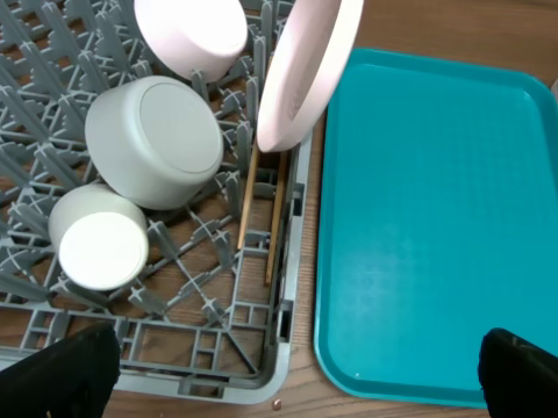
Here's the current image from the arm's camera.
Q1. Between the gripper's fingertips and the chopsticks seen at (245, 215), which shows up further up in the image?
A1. The chopsticks seen at (245, 215)

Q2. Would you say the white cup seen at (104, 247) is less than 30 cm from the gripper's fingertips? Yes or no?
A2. Yes

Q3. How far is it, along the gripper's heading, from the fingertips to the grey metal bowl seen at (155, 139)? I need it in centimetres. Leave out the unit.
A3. 21.3

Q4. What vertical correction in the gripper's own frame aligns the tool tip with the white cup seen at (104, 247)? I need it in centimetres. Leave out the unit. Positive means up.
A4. -6.4

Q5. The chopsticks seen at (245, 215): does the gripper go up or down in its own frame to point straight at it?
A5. down

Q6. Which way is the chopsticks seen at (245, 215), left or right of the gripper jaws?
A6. left

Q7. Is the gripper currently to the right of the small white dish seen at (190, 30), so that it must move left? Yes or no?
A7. Yes

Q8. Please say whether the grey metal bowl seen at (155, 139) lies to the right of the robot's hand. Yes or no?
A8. No

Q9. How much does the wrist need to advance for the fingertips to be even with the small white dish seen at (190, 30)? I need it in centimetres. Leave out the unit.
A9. 32.1

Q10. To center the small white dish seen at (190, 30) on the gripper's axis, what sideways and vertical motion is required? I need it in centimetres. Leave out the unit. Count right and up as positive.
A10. (-10.5, 6.9)

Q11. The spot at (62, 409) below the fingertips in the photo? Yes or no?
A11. Yes

